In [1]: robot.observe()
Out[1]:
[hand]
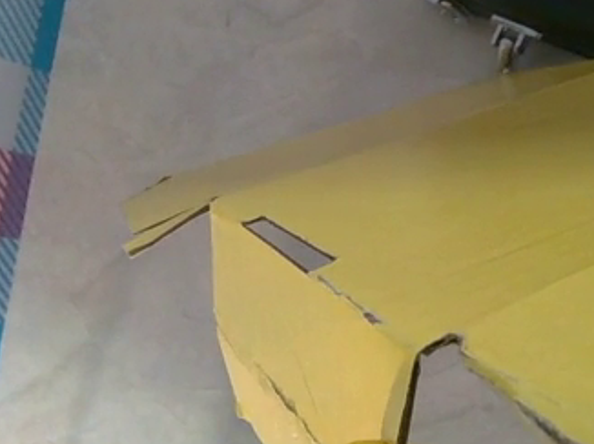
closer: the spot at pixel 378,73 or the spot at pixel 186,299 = the spot at pixel 378,73
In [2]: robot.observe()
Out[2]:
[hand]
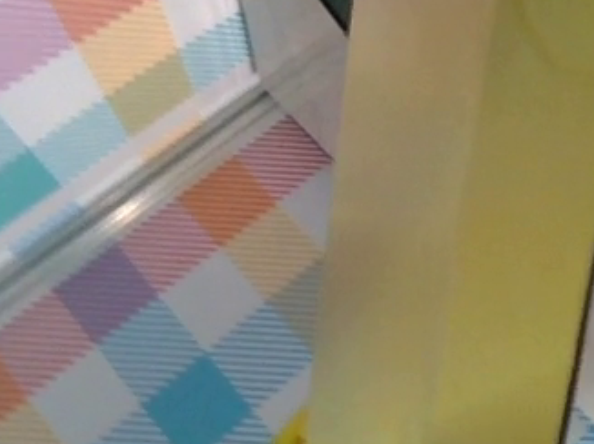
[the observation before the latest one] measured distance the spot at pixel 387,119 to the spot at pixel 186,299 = 21.1 centimeters
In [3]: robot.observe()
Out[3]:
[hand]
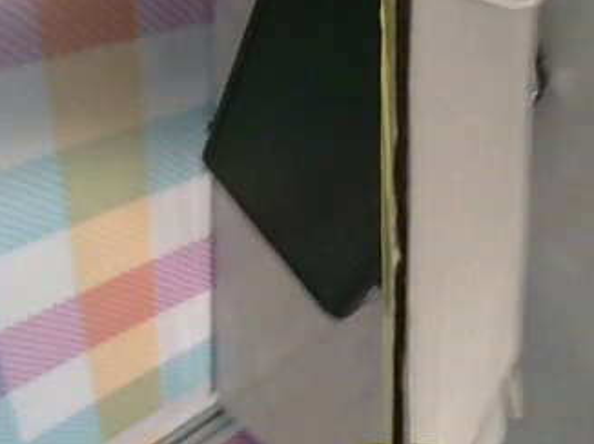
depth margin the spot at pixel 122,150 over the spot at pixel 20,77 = 10.8 centimeters
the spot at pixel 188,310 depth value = 90.3 centimeters
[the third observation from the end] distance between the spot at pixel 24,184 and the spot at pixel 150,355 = 28.8 centimeters
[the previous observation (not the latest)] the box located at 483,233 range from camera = 7.3 centimeters
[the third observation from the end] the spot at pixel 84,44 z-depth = 67.9 centimeters
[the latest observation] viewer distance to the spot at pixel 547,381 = 54.8 centimeters
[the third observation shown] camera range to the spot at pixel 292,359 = 83.0 centimeters
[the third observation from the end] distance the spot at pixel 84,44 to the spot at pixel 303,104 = 27.1 centimeters
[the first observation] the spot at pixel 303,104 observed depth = 51.1 centimeters
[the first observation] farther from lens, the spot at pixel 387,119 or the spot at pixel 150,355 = the spot at pixel 150,355
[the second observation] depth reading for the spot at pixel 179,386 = 80.6 centimeters
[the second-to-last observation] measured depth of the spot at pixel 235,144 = 90.2 centimeters
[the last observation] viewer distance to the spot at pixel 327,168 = 54.7 centimeters
